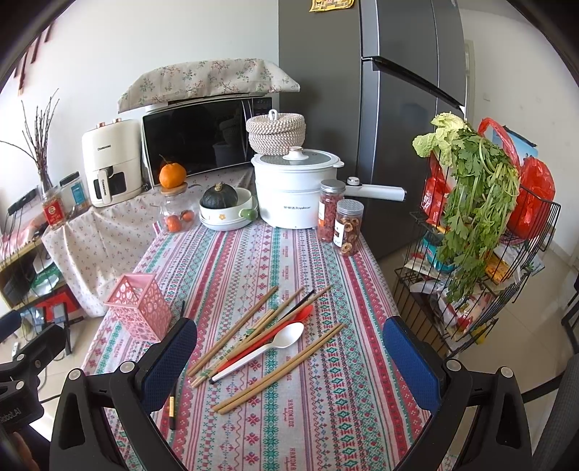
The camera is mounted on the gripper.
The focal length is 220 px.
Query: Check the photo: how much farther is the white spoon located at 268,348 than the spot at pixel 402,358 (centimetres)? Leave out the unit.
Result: 22.5
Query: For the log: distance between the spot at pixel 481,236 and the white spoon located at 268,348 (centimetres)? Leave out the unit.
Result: 35.0
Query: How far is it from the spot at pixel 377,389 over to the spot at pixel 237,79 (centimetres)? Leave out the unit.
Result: 84.0
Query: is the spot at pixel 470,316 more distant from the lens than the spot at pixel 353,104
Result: no
